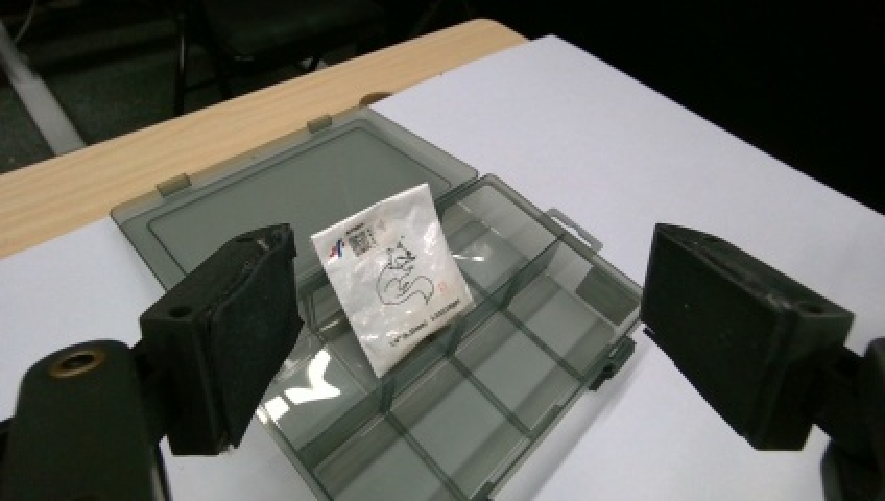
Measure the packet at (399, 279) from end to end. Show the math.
True span ≈ 7.6 cm
Endpoints: (367, 209), (425, 334)
Span in pixels = √((425 − 367)² + (334 − 209)²) = 138 px
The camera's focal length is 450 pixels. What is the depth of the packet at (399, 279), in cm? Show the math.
Distance from the camera = focal length × true span ÷ span in pixels = 450 × 7.6 ÷ 138 = 24.8 cm
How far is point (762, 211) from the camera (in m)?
0.390
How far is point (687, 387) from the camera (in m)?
0.272
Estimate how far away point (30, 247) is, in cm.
28.5
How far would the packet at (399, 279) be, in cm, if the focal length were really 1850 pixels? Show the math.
Distance from the camera = focal length × true span ÷ span in pixels = 1850 × 7.6 ÷ 138 = 101.9 cm
